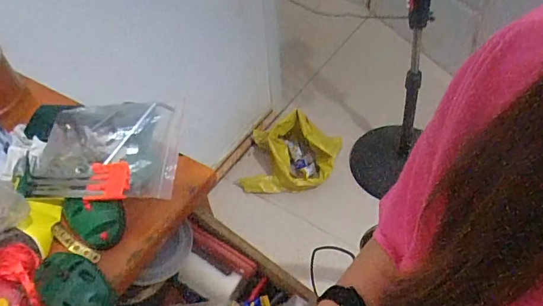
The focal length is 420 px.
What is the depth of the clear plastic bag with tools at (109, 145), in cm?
60.0
